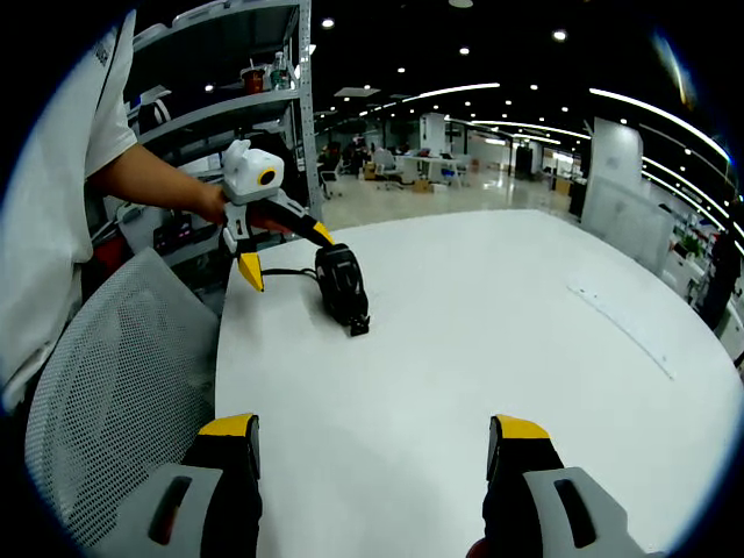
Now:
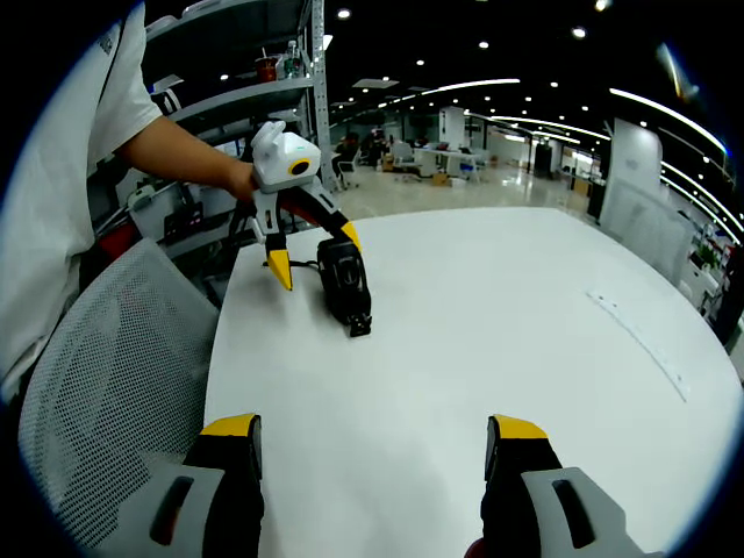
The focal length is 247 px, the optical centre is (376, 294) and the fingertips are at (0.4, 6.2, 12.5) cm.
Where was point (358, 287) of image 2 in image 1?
[356, 290]
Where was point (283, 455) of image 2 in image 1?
[281, 456]
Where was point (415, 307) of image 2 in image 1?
[408, 308]
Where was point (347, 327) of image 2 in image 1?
[346, 327]
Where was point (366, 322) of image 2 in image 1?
[365, 322]
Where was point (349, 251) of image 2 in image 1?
[346, 257]
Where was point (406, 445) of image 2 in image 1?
[403, 445]
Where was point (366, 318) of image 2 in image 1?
[364, 319]
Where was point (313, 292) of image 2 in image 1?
[311, 296]
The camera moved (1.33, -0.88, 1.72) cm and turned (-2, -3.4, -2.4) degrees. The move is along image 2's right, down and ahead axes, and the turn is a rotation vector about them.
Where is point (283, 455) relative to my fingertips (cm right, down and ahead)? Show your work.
Match in image 1: (281, 456)
Lens distortion: too large to triangulate
Estimated depth ≈ 16.4 cm
Right of the camera ≈ -7.8 cm
Down from the camera ≈ 13.5 cm
From the fingertips = (right, down, depth) - fingertips = (-7.8, 13.5, 16.4) - (0.4, 6.2, 12.5) = (-8.2, 7.3, 3.9) cm
Would the fingertips close on that exact spot? no
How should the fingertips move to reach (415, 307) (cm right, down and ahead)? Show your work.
Match in image 1: (408, 308)
Lens distortion: small
Without the rotation = (408, 308) rotated by (2, 3.4, 2.4) degrees = (423, 301)
Shift in x = 423 - 415 = 8 px, too small to triangulate
Estimated depth ≈ 32.4 cm
Right of the camera = (x - centre x) × depth / focal length = (415 - 376) × 32.4 / 247 = 5.1 cm
Down from the camera = (y - centre y) × depth / focal length = (307 - 294) × 32.4 / 247 = 1.7 cm
From the fingertips = (right, down, depth) - fingertips = (5.1, 1.7, 32.4) - (0.4, 6.2, 12.5) = (4.7, -4.5, 19.9) cm
Would the fingertips close on that exact spot? no
